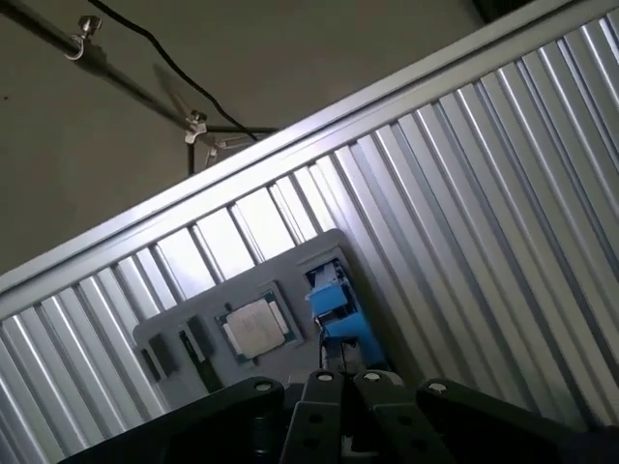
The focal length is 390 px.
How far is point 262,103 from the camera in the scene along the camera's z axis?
3.630 ft

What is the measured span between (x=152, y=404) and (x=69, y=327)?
0.10 meters

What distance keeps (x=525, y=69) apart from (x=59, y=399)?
507mm

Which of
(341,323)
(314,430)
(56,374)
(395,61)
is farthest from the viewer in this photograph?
(395,61)

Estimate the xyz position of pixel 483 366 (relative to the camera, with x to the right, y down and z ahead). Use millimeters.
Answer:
(153, 114, 335)

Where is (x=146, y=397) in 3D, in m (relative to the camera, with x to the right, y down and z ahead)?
(-0.145, 0.143, 0.338)

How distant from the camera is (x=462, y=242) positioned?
333 millimetres

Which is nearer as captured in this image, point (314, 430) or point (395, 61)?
point (314, 430)

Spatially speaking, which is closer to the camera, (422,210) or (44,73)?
(422,210)

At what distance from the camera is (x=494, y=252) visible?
33.2 centimetres

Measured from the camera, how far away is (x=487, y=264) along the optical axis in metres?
0.33

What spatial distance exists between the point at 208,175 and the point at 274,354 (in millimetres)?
165

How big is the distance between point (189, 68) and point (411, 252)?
3.368ft

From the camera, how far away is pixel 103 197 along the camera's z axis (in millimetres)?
1141

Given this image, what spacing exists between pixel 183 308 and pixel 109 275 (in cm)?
7.3

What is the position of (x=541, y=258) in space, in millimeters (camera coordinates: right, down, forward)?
(203, 18, 331)

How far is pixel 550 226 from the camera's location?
331 millimetres

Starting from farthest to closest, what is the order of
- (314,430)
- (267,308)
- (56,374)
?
(56,374) > (267,308) > (314,430)

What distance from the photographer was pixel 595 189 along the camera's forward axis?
1.081 ft

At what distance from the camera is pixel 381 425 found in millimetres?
83

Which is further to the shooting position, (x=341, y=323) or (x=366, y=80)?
(x=366, y=80)

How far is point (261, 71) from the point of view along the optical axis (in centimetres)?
110.5

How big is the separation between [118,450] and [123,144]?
122.2cm
